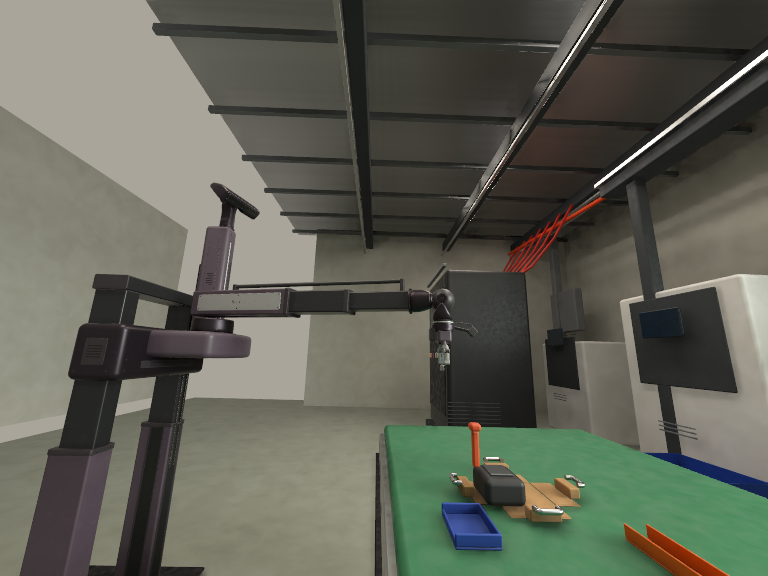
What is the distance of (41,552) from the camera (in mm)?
812

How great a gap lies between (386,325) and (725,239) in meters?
5.987

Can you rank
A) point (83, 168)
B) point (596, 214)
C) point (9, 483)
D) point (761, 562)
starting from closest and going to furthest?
point (761, 562), point (9, 483), point (83, 168), point (596, 214)

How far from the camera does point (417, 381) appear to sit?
729.0cm

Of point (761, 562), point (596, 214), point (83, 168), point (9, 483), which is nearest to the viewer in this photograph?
point (761, 562)

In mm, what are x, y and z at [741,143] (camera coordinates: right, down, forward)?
(4871, -1969, 4158)

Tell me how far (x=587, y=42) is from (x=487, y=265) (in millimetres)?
5600

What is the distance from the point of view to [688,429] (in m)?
2.894

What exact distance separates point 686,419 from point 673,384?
0.320 metres

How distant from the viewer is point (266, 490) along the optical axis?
2715 millimetres

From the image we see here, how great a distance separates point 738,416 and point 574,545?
3208 mm

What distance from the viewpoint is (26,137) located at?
478.4 centimetres

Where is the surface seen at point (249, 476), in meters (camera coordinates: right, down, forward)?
(-1.326, 1.858, 3.008)

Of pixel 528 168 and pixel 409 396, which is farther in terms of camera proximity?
pixel 409 396

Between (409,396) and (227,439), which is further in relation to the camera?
(409,396)

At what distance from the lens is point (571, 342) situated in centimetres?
495.4

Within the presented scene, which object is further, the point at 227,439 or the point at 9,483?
the point at 227,439

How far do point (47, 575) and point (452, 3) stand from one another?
13.876 ft

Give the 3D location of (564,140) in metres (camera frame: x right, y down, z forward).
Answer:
(2.692, -2.199, 4.551)

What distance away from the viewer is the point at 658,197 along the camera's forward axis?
5.381 metres

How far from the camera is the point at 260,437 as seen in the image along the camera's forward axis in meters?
4.383

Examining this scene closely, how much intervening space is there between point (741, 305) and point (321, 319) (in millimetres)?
6780

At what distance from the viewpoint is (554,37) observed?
310.0 cm
